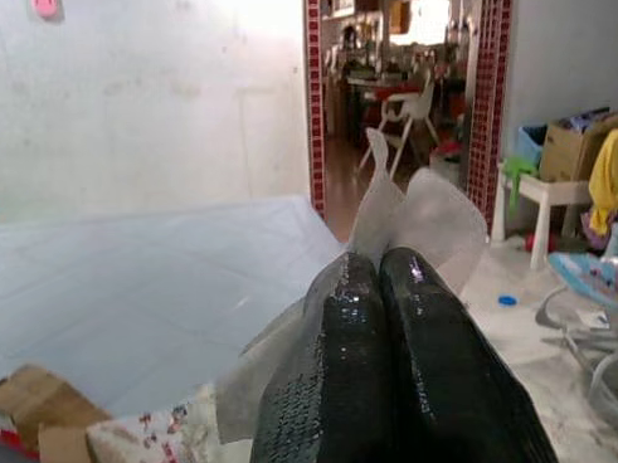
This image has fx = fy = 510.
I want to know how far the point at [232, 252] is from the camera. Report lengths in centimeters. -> Approximately 61.1 centimeters.
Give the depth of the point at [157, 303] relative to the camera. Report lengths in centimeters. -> About 49.1 centimeters from the camera.
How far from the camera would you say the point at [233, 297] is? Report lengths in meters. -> Approximately 0.495 meters.
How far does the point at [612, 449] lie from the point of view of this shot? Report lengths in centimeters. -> Close to 117.7 centimeters.
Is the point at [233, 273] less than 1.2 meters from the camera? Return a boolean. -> True
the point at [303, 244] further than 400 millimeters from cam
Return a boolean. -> True
